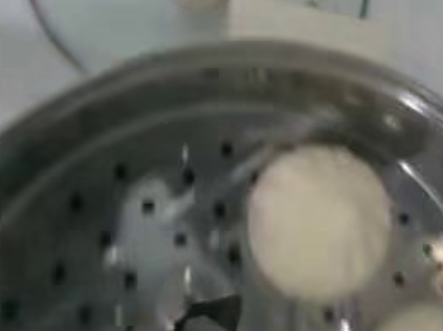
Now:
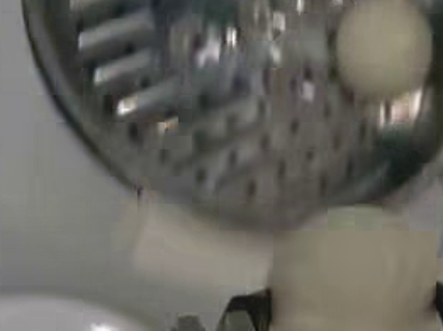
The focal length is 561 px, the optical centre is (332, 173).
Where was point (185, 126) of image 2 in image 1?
out of view
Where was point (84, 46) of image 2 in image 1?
out of view
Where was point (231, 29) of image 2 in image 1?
out of view
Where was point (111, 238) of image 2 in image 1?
out of view
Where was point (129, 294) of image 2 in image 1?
out of view
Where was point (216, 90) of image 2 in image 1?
out of view
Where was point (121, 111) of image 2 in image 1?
out of view
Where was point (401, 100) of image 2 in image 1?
out of view
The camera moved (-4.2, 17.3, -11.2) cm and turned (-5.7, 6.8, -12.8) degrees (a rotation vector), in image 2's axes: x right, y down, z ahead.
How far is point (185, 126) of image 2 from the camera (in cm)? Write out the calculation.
In image 1: out of view, so can't triangulate
Estimated depth ≈ 36.7 cm
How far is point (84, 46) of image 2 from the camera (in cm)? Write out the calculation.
In image 1: out of view, so can't triangulate
Estimated depth ≈ 33.7 cm
